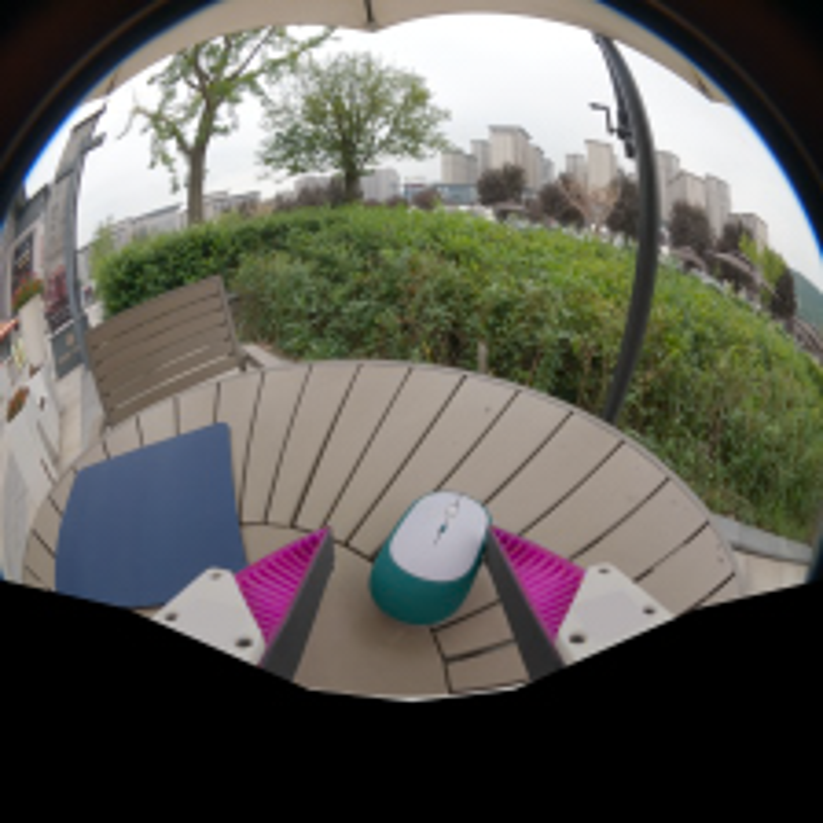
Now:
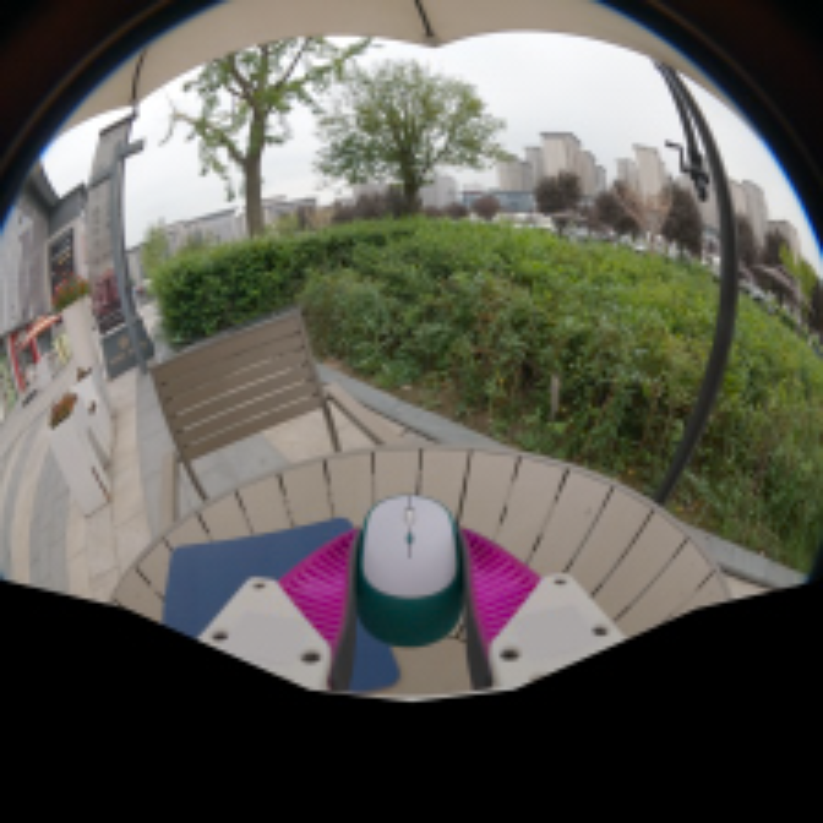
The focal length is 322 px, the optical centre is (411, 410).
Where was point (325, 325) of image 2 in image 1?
[256, 308]
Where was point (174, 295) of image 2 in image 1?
[115, 285]
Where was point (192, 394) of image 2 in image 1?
[120, 357]
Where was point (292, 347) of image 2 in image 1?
[211, 308]
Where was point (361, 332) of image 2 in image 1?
[291, 313]
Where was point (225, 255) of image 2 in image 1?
[165, 244]
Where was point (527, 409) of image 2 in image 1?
hidden
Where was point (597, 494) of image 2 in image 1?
[500, 395]
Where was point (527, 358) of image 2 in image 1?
[453, 328]
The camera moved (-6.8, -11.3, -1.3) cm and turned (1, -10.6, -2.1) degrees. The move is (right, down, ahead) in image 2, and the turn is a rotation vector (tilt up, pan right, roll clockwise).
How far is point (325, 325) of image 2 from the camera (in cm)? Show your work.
Same point in image 1: (256, 308)
Lens distortion: too large to triangulate
Estimated depth ≈ 247.9 cm
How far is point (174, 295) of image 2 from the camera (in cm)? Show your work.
Same point in image 1: (115, 285)
Lens distortion: too large to triangulate
Estimated depth ≈ 213.5 cm
